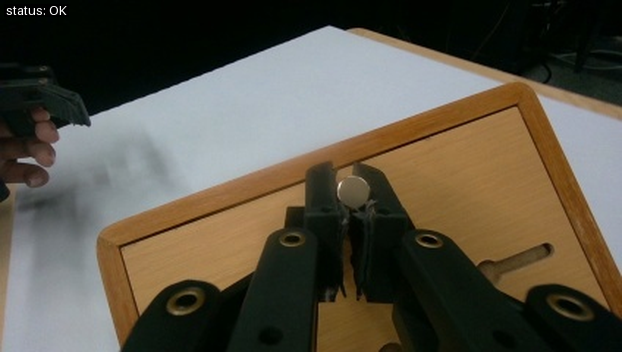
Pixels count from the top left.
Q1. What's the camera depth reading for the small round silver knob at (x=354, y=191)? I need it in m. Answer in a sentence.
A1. From where the picture was taken, the small round silver knob at (x=354, y=191) is about 0.085 m away.

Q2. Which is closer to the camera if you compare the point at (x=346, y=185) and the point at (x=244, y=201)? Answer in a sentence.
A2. For the point at (x=346, y=185) versus the point at (x=244, y=201), closer to the camera is the point at (x=346, y=185).

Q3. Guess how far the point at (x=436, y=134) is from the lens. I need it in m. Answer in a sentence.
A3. Measured from the camera, the point at (x=436, y=134) is 0.121 m away.

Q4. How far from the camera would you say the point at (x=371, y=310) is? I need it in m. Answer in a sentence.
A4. The point at (x=371, y=310) has a depth from the camera of 0.101 m.

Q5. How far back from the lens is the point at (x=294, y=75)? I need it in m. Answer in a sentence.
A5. The point at (x=294, y=75) sits 0.451 m from the camera.

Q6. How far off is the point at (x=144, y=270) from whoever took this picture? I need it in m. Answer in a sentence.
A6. The image puts the point at (x=144, y=270) at a depth of 0.109 m.

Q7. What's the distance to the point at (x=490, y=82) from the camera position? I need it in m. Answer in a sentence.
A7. The depth of the point at (x=490, y=82) is 0.367 m.

